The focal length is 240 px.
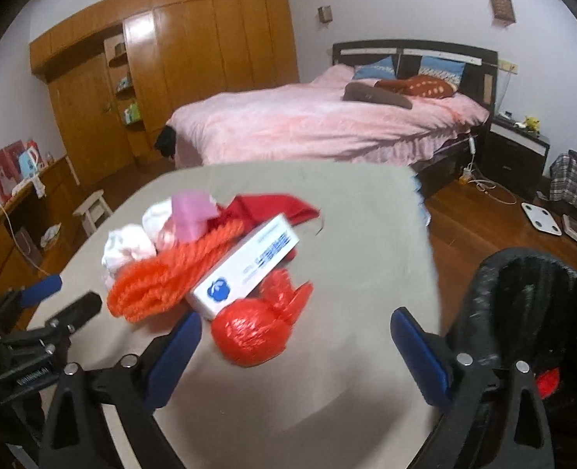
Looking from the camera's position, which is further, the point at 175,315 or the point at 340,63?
the point at 340,63

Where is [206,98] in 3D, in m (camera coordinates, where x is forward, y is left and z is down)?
(2.662, 1.091, -1.800)

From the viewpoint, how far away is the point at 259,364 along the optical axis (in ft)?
0.530

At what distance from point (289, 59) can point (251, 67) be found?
64.2 cm

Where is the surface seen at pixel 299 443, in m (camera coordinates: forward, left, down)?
(0.110, -0.006, 0.135)

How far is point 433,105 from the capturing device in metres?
0.967

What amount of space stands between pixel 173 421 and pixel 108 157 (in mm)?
3769

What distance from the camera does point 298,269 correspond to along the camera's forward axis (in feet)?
0.768

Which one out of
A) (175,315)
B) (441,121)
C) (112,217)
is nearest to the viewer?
(175,315)

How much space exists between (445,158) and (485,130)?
63.3cm

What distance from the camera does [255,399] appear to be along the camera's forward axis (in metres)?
0.140

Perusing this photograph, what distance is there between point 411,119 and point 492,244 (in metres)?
0.703

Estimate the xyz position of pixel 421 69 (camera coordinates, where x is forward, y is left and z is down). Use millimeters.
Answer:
(1456, -1127, -1449)

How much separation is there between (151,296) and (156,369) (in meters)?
0.105

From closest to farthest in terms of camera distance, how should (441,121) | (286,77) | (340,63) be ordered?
(441,121) → (340,63) → (286,77)

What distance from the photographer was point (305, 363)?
159 millimetres

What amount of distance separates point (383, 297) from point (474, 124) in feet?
5.624

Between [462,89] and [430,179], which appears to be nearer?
[430,179]

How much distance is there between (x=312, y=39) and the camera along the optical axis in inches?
99.07

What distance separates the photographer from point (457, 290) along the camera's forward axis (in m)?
0.711

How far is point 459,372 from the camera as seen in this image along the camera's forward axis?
0.054m

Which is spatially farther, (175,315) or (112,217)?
(112,217)

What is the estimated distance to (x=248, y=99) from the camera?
1409 millimetres
